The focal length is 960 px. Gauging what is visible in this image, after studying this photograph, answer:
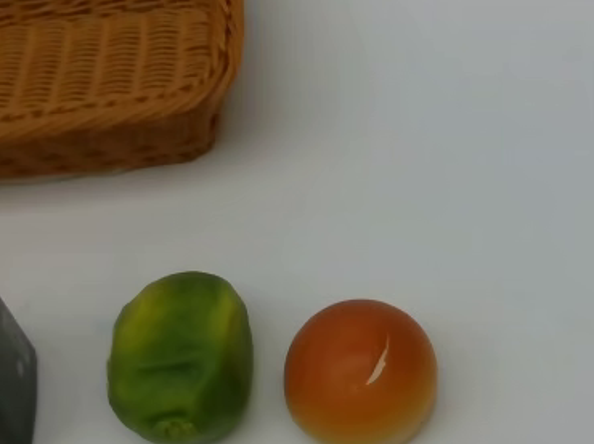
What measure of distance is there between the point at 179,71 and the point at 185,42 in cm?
3.1

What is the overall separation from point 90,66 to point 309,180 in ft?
0.601

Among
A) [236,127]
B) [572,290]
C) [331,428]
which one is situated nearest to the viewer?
[331,428]

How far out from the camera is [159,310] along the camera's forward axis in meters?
0.407

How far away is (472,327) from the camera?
0.448m

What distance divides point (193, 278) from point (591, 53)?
0.960 ft

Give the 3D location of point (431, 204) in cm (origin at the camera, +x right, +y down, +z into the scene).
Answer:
(7.1, -0.9, 50.7)

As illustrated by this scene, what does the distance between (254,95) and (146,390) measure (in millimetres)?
251

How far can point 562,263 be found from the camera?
0.466m

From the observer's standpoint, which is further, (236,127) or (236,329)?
(236,127)

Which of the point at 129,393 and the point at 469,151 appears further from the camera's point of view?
the point at 469,151

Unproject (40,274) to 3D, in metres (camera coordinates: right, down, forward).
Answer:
(-0.132, 0.028, 0.514)

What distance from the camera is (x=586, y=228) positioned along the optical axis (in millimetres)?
479

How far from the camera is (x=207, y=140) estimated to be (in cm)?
54.5

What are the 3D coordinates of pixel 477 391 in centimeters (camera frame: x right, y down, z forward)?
(8.0, 7.6, 42.4)

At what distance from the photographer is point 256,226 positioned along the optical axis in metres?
0.515

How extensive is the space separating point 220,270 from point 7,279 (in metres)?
0.112

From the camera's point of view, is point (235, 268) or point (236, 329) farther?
point (235, 268)

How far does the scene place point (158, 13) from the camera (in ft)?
2.167

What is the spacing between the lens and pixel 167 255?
510 mm

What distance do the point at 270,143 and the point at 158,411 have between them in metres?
0.214

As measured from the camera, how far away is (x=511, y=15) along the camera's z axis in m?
0.608

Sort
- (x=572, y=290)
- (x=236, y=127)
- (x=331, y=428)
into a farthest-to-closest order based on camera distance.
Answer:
(x=236, y=127) > (x=572, y=290) > (x=331, y=428)
